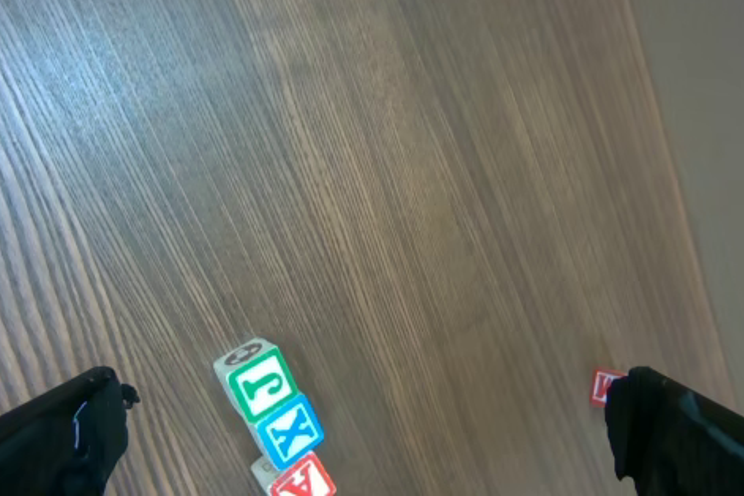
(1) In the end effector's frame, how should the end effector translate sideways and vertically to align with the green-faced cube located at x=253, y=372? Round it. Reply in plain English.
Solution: To line the gripper up with the green-faced cube located at x=253, y=372 in its own frame, it should move 6 centimeters left and 11 centimeters down.
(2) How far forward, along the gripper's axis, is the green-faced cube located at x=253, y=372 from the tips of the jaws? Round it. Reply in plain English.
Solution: Along the gripper's pointing direction, the green-faced cube located at x=253, y=372 lies ahead of the fingertips by 12 centimeters.
